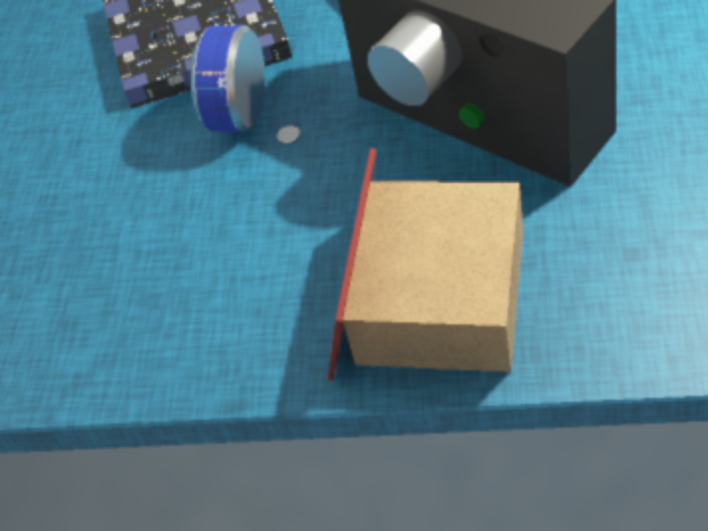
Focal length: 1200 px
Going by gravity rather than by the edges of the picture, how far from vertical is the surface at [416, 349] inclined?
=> around 0°
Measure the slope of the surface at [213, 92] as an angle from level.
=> around 61°
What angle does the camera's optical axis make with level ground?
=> around 50°
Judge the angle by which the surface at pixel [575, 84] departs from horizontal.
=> around 90°
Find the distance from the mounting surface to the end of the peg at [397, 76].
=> around 0.042 meters
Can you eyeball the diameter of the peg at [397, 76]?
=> around 0.053 meters
